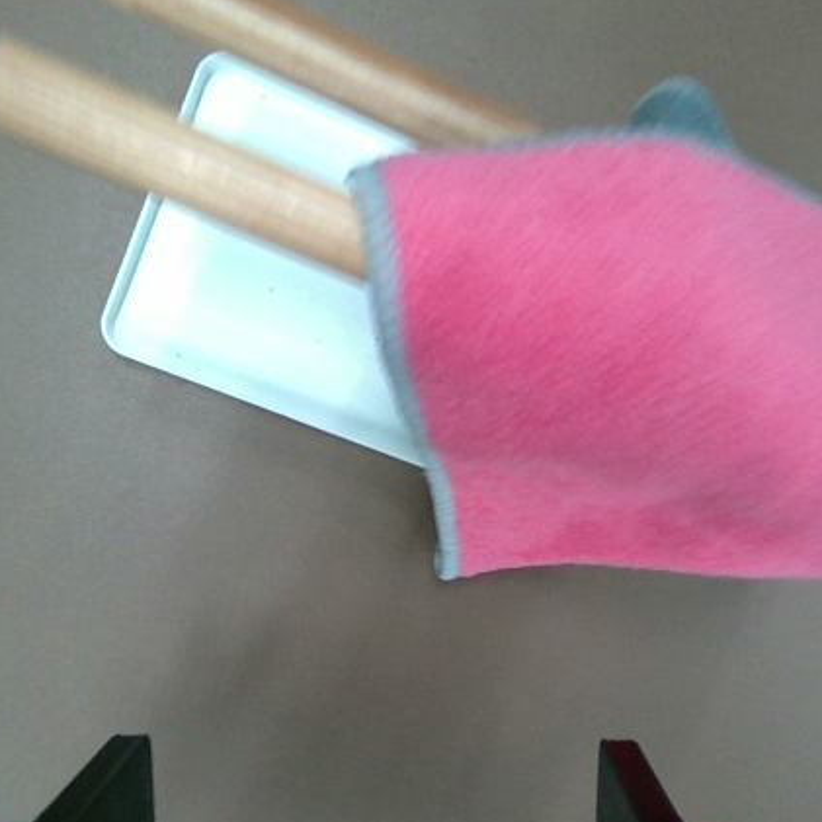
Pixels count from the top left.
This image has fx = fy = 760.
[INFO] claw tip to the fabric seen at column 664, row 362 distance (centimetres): 10.2
